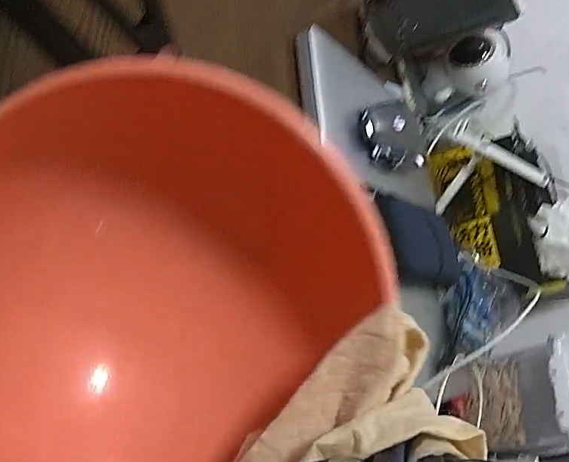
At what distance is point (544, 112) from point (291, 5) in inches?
15.51

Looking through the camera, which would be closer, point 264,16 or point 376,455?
point 376,455

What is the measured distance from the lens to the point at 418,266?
0.460m

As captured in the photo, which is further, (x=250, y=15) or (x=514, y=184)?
(x=514, y=184)

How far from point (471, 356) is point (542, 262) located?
0.450 ft

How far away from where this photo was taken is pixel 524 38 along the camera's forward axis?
73.2cm

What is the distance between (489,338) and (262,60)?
0.393m

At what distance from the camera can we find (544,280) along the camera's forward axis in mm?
576

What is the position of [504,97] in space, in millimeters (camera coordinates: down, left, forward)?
(-190, -290, 719)

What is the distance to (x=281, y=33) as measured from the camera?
1.509 ft

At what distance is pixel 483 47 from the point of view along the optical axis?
2.186 ft

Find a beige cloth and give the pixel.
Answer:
(365, 380)

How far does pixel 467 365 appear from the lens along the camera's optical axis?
54.1 cm

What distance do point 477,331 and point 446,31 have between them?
1.107ft

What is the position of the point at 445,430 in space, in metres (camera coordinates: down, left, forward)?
(0.044, -0.035, 0.116)

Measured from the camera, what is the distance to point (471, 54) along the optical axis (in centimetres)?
66.9

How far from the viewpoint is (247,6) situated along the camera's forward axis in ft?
1.402
